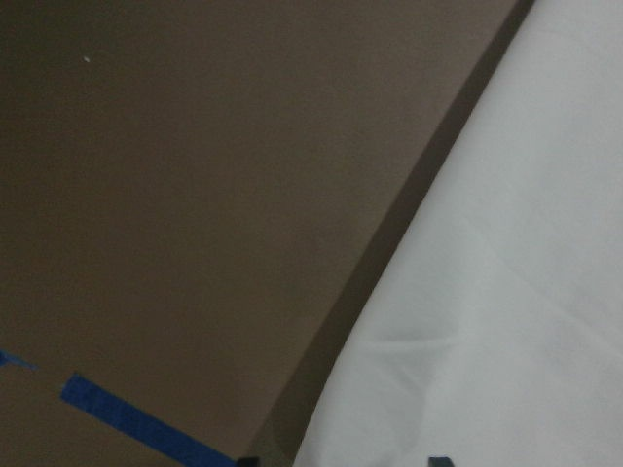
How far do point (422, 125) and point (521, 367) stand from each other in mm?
114

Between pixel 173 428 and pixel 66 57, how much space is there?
0.143m

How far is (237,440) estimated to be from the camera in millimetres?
175

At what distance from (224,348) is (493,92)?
0.156 metres

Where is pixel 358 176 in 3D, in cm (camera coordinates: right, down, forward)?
(1.9, -2.4, 18.5)

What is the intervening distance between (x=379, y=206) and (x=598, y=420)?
0.142m

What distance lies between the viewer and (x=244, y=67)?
0.176m

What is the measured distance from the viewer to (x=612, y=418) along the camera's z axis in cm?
20.7

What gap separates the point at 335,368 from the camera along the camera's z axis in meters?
0.181

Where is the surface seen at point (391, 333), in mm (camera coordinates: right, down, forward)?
(33, 40, 185)

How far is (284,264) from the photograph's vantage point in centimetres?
17.9

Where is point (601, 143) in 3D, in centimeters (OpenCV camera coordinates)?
(13.2, -4.2, 20.6)

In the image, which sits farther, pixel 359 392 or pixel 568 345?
pixel 568 345

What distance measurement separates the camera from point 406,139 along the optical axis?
0.619 ft

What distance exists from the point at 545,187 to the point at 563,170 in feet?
0.039

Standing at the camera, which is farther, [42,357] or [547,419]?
[547,419]

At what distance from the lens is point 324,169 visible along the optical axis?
0.182 metres

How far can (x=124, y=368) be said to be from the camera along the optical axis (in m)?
0.167

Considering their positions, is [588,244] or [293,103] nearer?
[293,103]

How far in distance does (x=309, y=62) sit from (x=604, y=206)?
0.148 m

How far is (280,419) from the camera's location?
178mm
